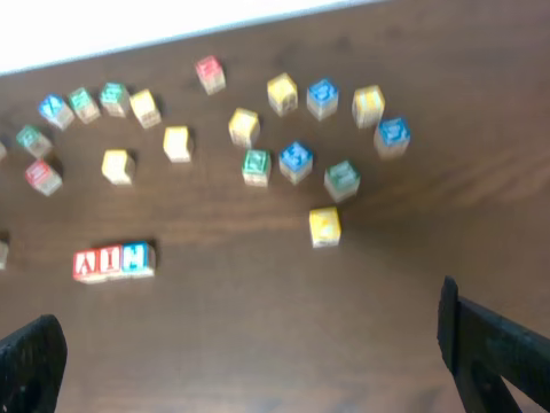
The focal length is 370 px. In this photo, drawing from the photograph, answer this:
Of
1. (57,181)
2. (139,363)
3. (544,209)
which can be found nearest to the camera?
(139,363)

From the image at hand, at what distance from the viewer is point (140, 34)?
22.62 inches

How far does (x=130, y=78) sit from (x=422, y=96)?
16.88 inches

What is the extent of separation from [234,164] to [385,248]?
0.700 feet

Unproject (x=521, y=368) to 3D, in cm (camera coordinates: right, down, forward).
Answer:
(4.5, 3.0, 7.2)

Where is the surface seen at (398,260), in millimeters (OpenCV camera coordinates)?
(136, 61, 429)

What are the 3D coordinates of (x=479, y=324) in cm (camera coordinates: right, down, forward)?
(4.3, 2.5, 8.3)

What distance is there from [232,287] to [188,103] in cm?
27.7

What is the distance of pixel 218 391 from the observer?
386 mm

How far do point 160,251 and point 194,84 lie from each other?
0.852ft

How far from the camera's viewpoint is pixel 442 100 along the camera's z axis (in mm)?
507

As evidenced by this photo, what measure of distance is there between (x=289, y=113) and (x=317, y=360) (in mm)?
315

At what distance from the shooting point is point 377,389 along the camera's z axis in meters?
0.381

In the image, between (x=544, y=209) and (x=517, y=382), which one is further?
(x=544, y=209)

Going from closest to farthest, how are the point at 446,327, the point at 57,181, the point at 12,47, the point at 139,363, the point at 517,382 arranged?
the point at 517,382
the point at 446,327
the point at 139,363
the point at 57,181
the point at 12,47

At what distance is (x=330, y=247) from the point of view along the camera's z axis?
0.440m

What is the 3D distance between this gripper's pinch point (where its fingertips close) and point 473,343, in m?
0.053

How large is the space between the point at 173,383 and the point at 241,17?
20.70 inches

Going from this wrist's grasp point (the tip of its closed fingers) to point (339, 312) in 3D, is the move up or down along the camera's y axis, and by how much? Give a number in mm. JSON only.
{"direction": "down", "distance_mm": 80}

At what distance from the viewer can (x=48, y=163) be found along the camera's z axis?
513mm

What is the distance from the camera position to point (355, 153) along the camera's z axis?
0.485m

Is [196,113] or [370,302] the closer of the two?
[370,302]

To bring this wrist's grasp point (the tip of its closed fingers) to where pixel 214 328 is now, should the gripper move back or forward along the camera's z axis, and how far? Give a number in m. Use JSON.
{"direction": "forward", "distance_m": 0.317}

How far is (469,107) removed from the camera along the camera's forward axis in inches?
19.70

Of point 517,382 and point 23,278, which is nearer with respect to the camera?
point 517,382

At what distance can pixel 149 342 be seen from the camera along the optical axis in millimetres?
409

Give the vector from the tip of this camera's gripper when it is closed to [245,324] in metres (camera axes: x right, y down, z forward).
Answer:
(-0.024, 0.096, 0.317)
